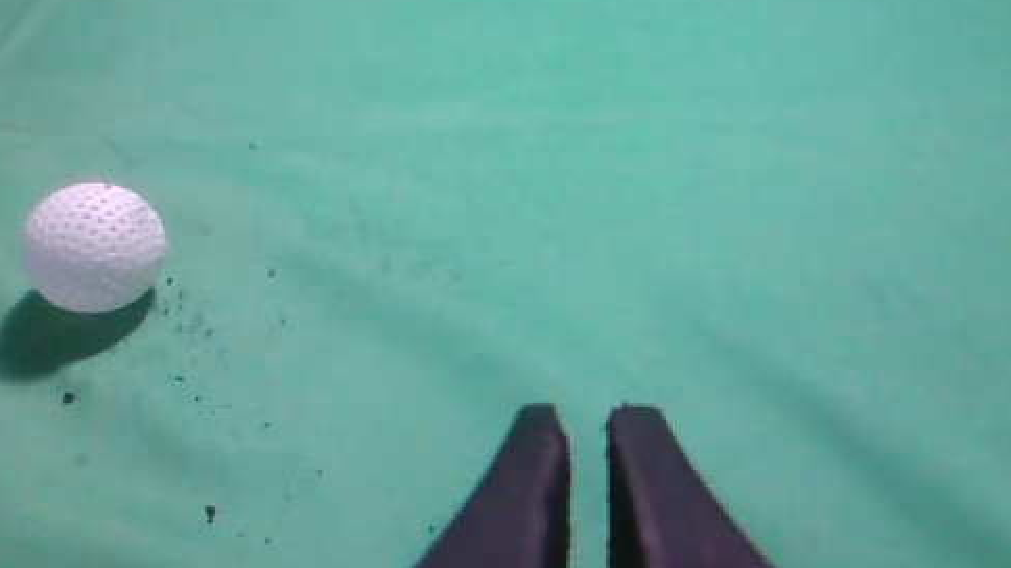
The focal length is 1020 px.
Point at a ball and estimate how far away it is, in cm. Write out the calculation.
Pixel: (95, 245)
Opposite edges: (88, 183), (103, 314)
Size in pixels = √((103 − 88)² + (314 − 183)²) = 132 px
Physical size ≈ 3.9 cm
Depth = focal length × physical size ÷ size in pixels = 1020 × 3.9 ÷ 132 = 30.1 cm
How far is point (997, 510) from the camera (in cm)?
24.3
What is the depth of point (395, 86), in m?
0.399
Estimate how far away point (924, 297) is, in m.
0.297
